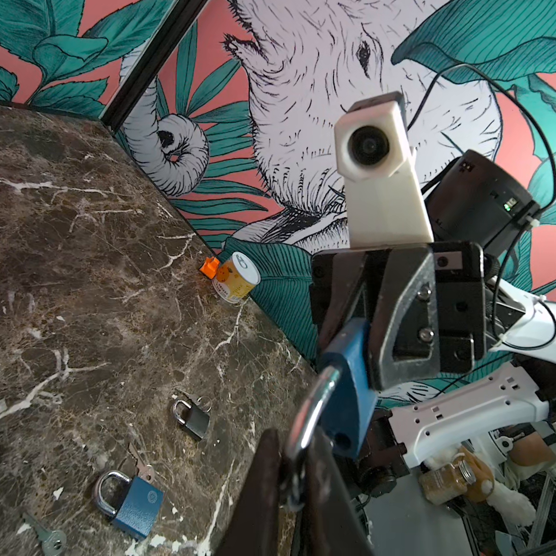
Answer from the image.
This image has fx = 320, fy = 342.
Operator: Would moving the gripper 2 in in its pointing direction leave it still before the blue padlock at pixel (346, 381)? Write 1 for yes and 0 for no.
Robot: 0
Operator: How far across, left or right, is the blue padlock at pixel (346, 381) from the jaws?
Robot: 0.021 m right.
